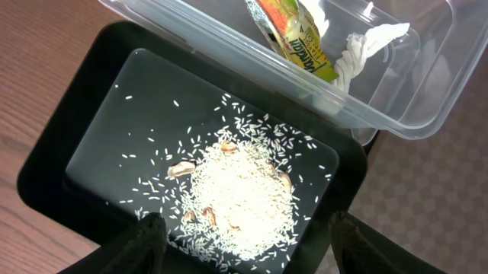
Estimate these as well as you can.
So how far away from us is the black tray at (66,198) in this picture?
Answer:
roughly 248 mm
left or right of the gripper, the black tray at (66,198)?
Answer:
left
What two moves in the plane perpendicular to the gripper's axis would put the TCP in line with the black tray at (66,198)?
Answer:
left 181 mm; down 92 mm
